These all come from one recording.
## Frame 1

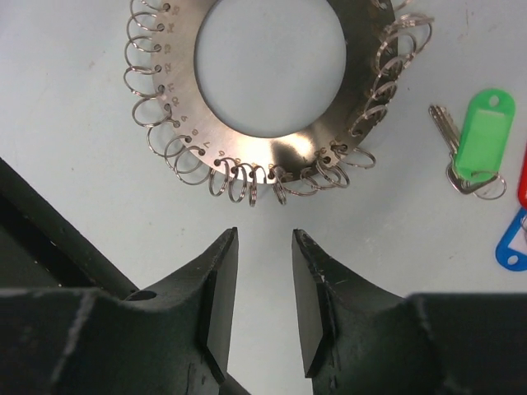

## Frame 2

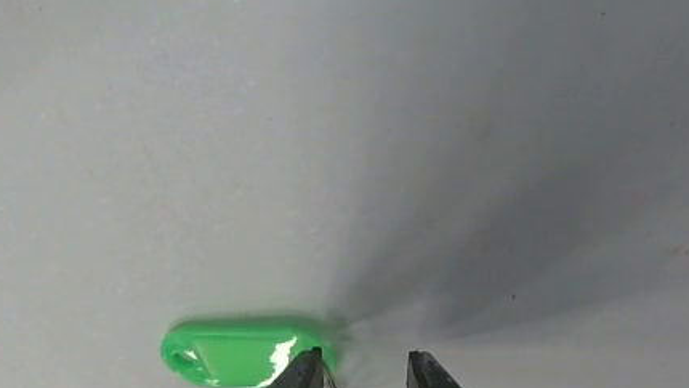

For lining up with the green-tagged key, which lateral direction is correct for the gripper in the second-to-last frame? right
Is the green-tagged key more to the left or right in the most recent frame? left
